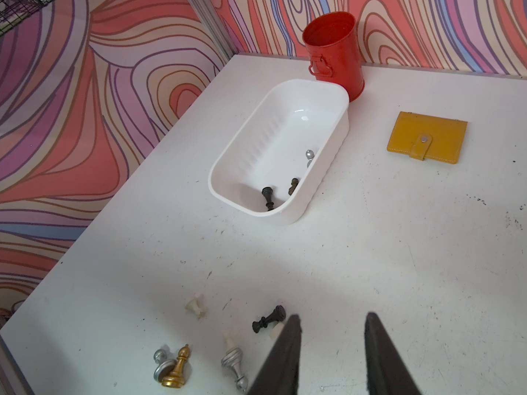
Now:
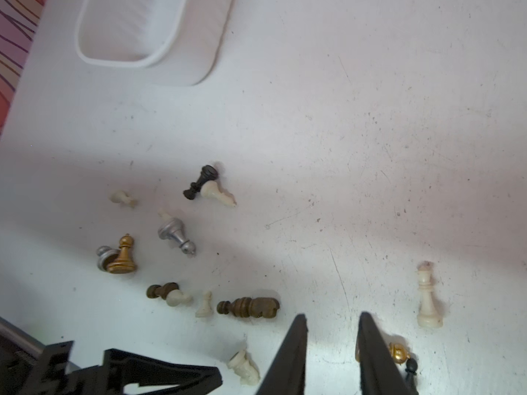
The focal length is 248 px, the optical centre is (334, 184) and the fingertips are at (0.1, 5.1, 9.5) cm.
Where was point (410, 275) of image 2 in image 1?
out of view
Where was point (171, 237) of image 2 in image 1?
[230, 369]
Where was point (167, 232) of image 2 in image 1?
[229, 364]
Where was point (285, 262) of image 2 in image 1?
out of view
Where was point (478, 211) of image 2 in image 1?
out of view
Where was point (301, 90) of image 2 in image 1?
[373, 263]
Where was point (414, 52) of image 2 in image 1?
[474, 265]
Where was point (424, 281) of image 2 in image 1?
out of view
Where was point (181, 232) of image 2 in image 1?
[239, 364]
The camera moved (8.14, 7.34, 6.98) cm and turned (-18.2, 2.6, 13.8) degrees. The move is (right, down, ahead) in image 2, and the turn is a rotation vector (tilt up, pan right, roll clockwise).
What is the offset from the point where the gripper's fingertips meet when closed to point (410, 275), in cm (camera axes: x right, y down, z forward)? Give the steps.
In image 1: out of view, so can't triangulate
Estimated depth ≈ 21.2 cm
Right of the camera ≈ 6.5 cm
Down from the camera ≈ 7.3 cm
From the fingertips = (right, down, depth) - fingertips = (6.5, 7.3, 21.2) - (0.1, 5.1, 9.5) = (6.4, 2.2, 11.7) cm
If I closed now, would that point be between the fingertips? no
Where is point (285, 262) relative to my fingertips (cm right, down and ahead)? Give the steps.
In image 1: out of view, so can't triangulate
Estimated depth ≈ 24.5 cm
Right of the camera ≈ -4.8 cm
Down from the camera ≈ 7.1 cm
From the fingertips = (right, down, depth) - fingertips = (-4.8, 7.1, 24.5) - (0.1, 5.1, 9.5) = (-4.9, 2.0, 15.0) cm
If I closed now, would that point be between the fingertips? no
